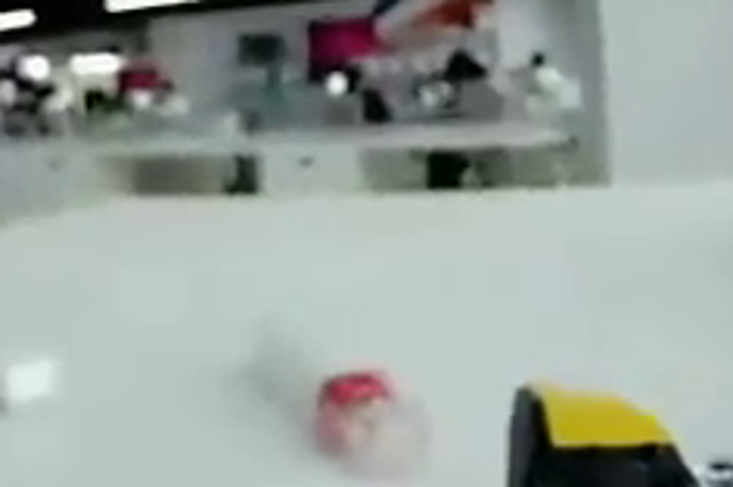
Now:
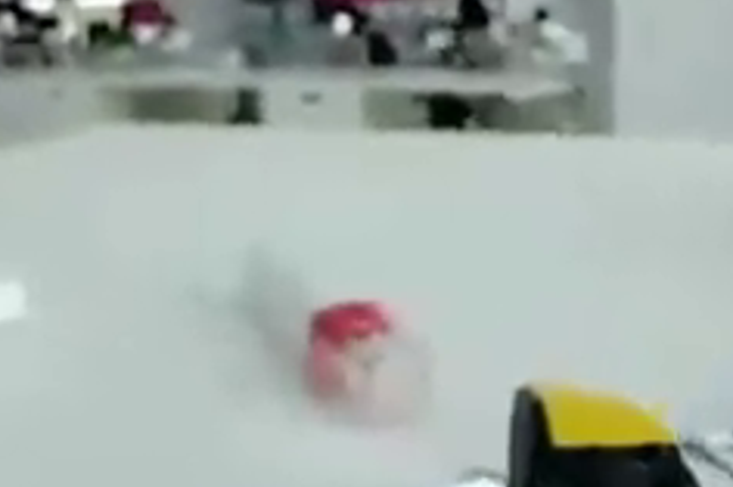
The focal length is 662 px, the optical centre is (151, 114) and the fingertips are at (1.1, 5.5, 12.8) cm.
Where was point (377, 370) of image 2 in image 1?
[380, 430]
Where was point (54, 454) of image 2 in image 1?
out of view
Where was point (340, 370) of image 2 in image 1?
[347, 432]
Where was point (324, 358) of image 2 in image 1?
[333, 421]
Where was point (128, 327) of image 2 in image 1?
[152, 400]
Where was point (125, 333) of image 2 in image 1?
[149, 406]
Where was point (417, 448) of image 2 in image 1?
out of view
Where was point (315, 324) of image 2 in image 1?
[324, 390]
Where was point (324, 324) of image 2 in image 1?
[332, 390]
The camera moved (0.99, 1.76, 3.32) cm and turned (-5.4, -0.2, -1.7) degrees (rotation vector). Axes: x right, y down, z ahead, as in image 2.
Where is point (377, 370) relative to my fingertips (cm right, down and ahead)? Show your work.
Same point in image 1: (380, 430)
Lens distortion: too large to triangulate
Depth ≈ 24.9 cm
Right of the camera ≈ 9.4 cm
Down from the camera ≈ 10.7 cm
From the fingertips = (right, down, depth) − fingertips = (9.4, 10.7, 24.9) − (1.1, 5.5, 12.8) = (8.3, 5.2, 12.1) cm
Between the fingers? no
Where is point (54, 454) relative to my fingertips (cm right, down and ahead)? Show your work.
Same point in image 1: out of view, so can't triangulate
Depth ≈ 23.3 cm
Right of the camera ≈ -3.8 cm
Down from the camera ≈ 13.4 cm
From the fingertips = (right, down, depth) − fingertips = (-3.8, 13.4, 23.3) − (1.1, 5.5, 12.8) = (-4.9, 7.9, 10.5) cm
Between the fingers? no
